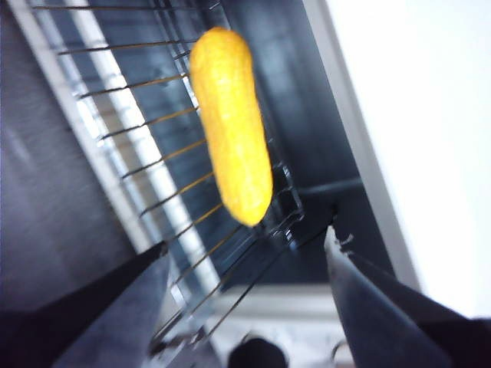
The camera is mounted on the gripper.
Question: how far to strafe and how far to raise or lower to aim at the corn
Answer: left 1.5 cm / up 2.8 cm

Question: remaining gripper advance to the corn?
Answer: ~11.7 cm

